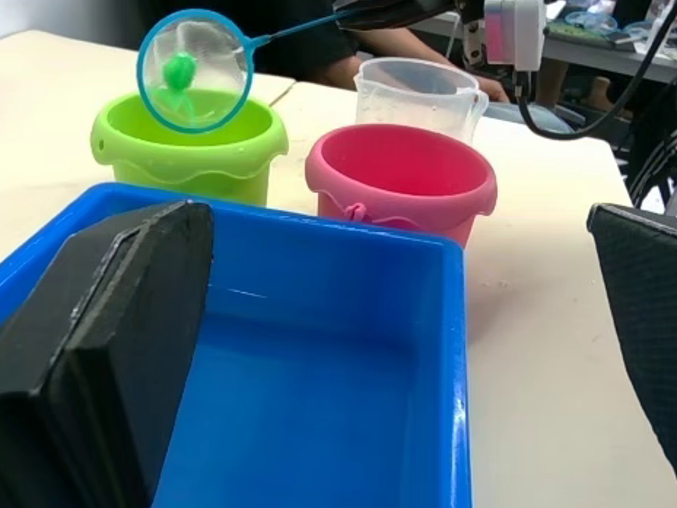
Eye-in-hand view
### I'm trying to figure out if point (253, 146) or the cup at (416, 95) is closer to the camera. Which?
Point (253, 146)

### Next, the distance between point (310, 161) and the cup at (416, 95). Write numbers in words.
One hundred thirty millimetres

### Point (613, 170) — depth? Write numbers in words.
Six hundred five millimetres

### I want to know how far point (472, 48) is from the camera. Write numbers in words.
Three hundred forty-eight millimetres

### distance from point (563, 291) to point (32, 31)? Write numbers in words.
Eight hundred seventeen millimetres

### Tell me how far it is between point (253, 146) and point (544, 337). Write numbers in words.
Two hundred eighteen millimetres

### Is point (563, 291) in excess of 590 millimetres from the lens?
No

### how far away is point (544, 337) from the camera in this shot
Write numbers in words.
Three hundred fifty-nine millimetres

